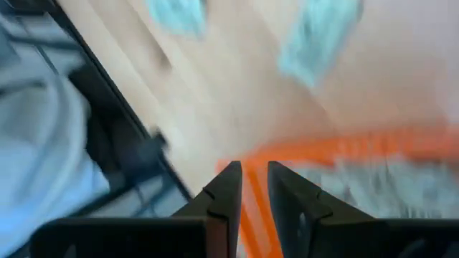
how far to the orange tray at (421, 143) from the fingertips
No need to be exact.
~12 centimeters
